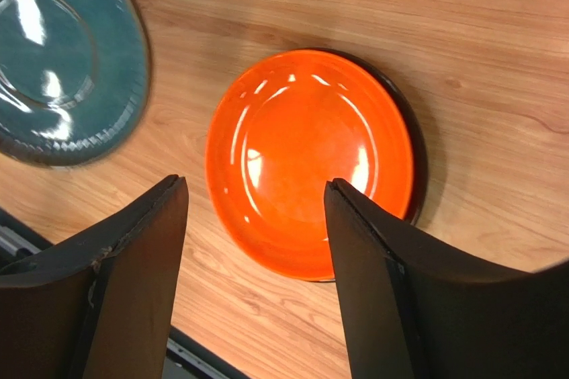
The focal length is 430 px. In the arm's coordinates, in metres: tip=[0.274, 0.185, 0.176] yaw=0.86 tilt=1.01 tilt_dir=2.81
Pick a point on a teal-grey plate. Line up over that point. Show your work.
Teal-grey plate: at (37, 74)
Where the gripper would land: (371, 167)
Error right in the picture ≈ -0.148 m
Error up in the picture ≈ 0.054 m
Picture right, in the arm's axes = (cos(yaw), sin(yaw)) = (cos(0.86), sin(0.86)) = (0.652, 0.758)
Picture up, in the arm's axes = (-sin(yaw), cos(yaw)) = (-0.758, 0.652)
Move = error right * picture right + error up * picture up = -0.148 * (0.652, 0.758) + 0.054 * (-0.758, 0.652) = (-0.137, -0.077) m
New position = tip + move = (0.274, 0.185) + (-0.137, -0.077) = (0.137, 0.108) m
Length of the move = sqrt((-0.137)^2 + (-0.077)^2) = 0.157 m
Already lined up (within 0.02 m)? 0.157 >= 0.02, so no
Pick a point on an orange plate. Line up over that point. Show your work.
Orange plate: at (309, 128)
Where the gripper would land: (371, 167)
Error right in the picture ≈ -0.045 m
Error up in the picture ≈ 0.026 m
Picture right, in the arm's axes = (cos(yaw), sin(yaw)) = (cos(0.86), sin(0.86)) = (0.652, 0.758)
Picture up, in the arm's axes = (-sin(yaw), cos(yaw)) = (-0.758, 0.652)
Move = error right * picture right + error up * picture up = -0.045 * (0.652, 0.758) + 0.026 * (-0.758, 0.652) = (-0.049, -0.017) m
New position = tip + move = (0.274, 0.185) + (-0.049, -0.017) = (0.225, 0.168) m
Length of the move = sqrt((-0.049)^2 + (-0.017)^2) = 0.052 m
Already lined up (within 0.02 m)? 0.052 >= 0.02, so no
